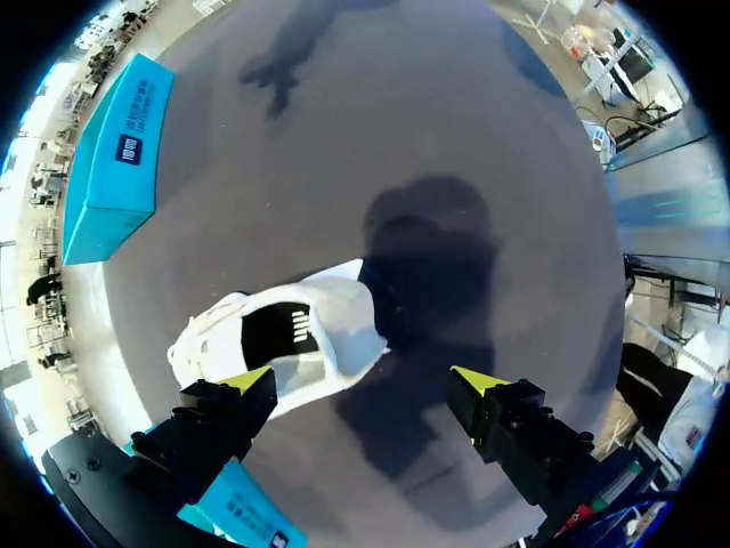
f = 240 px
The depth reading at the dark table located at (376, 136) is 21.6cm.
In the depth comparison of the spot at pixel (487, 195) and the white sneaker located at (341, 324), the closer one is the white sneaker located at (341, 324).
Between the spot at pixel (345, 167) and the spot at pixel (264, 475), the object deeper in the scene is the spot at pixel (264, 475).
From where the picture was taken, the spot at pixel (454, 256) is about 21.7cm away.
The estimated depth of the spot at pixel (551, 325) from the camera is 20.4cm.
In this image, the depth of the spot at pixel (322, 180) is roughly 22.9cm.
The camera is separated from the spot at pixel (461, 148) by 20.4cm.
